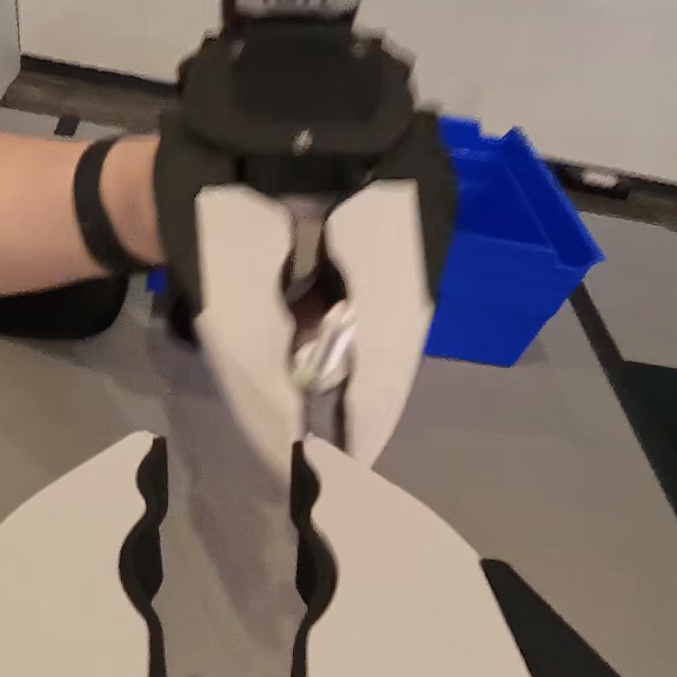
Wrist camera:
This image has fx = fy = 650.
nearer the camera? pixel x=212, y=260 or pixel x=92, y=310 pixel x=212, y=260
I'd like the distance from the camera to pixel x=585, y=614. about 14.3 in
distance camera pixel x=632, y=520 about 17.1 in
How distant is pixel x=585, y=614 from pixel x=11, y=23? about 114.0 in
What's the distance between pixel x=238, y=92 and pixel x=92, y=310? about 10.5 in
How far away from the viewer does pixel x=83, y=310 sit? about 17.5 in
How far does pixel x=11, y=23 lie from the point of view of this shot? about 101.3 in
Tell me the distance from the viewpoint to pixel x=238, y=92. about 8.8 in
